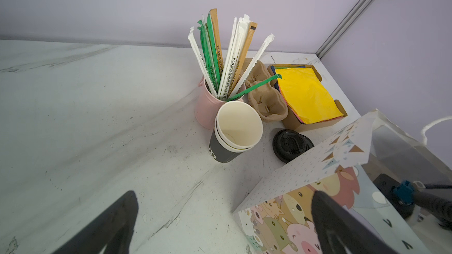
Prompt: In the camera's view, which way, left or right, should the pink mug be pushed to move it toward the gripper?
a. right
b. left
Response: a.

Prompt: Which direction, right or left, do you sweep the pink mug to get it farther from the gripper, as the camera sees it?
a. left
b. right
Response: a.

